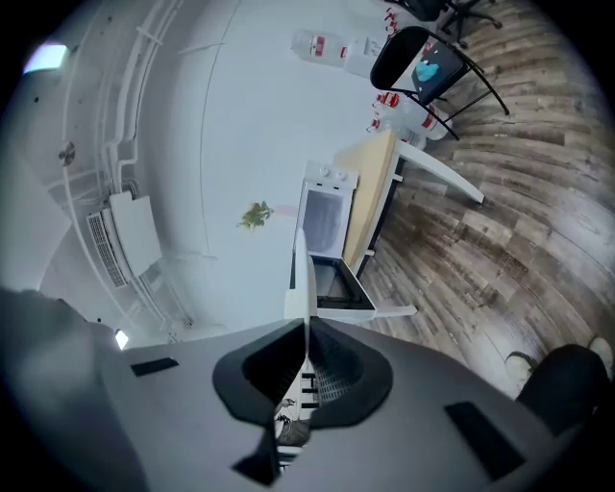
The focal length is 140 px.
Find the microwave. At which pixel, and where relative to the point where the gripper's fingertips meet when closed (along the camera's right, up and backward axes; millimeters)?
(326, 216), offset (85, 200, -572)

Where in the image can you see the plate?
(303, 280)

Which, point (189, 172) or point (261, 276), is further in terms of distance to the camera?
point (261, 276)

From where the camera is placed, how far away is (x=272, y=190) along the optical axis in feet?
4.593

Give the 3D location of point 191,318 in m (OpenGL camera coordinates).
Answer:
(-2.791, -1.677, -2.669)

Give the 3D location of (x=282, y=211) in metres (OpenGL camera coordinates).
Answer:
(-0.148, 0.191, -0.752)

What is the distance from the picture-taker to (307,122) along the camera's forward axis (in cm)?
107.8

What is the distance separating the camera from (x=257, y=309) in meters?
2.357

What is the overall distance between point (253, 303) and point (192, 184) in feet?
6.389

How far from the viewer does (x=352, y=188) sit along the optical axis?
0.620 meters

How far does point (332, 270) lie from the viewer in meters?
0.587

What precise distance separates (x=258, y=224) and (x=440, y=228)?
1.198 m

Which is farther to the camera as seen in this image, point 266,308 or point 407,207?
point 266,308

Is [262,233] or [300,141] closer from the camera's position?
[300,141]

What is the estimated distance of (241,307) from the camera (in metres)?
2.335

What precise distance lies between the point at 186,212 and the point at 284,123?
61.21 inches

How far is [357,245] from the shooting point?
1.913 feet

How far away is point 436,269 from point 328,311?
947 mm

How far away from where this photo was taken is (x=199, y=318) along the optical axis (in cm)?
265.1
